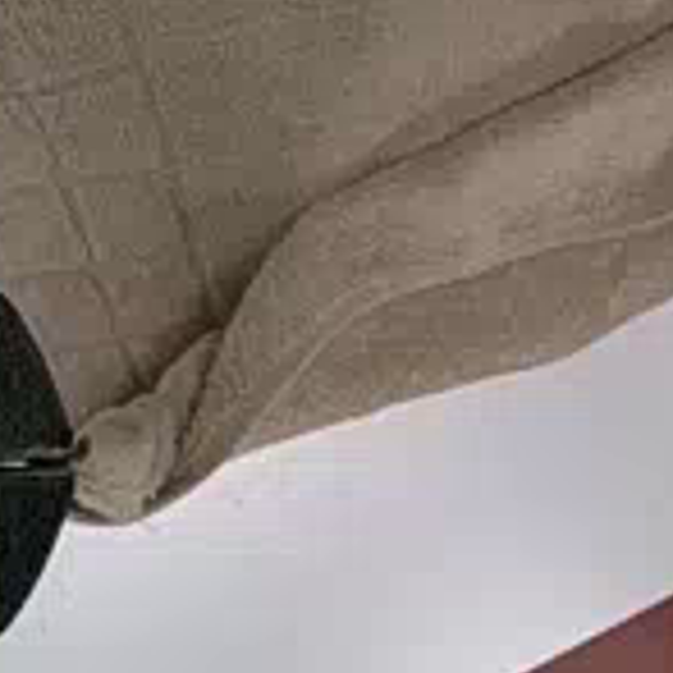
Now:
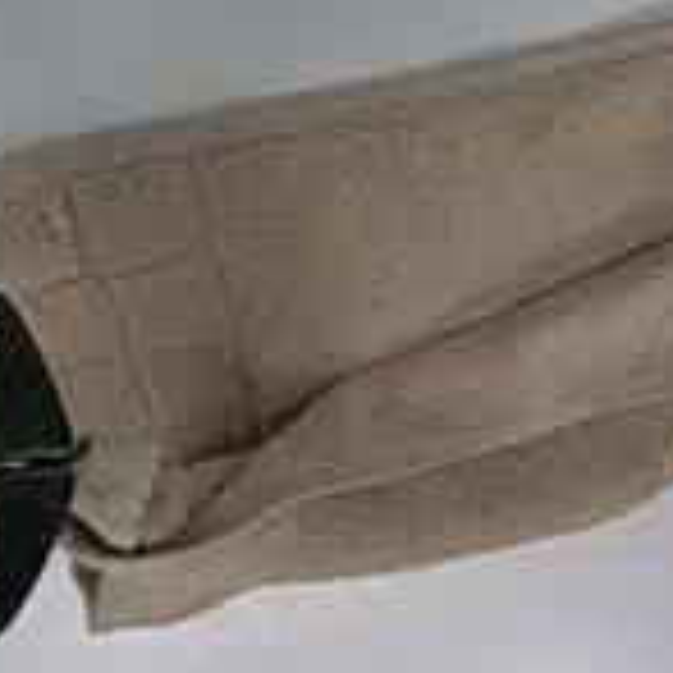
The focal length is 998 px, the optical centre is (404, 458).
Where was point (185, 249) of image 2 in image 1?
[112, 60]
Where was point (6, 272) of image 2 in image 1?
out of view
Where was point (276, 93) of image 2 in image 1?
out of view
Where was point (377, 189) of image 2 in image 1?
out of view
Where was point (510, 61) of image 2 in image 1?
out of view
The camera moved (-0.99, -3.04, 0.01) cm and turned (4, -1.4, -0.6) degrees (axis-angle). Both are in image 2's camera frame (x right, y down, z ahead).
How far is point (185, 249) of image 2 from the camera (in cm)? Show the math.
Match in image 1: (112, 60)
Lens distortion: small
With the camera's turn undone = (112, 60) rotated by (-4, 1.4, 0.6) degrees = (149, 138)
Shift in y = 138 - 249 = -111 px
Pixels from centre = 138 - 458 = -320 px
Depth = (focal length * move down - pixels from centre * move ahead) / shift = (998 * (-3.04) - (-320) * 0.01) / (-111) = (-3033.92 - (-3.2)) / (-111) = -3030.72 / (-111) = 27.3 cm
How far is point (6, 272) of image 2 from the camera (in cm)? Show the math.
Match in image 1: out of view, so can't triangulate
Depth ~ 26.3 cm
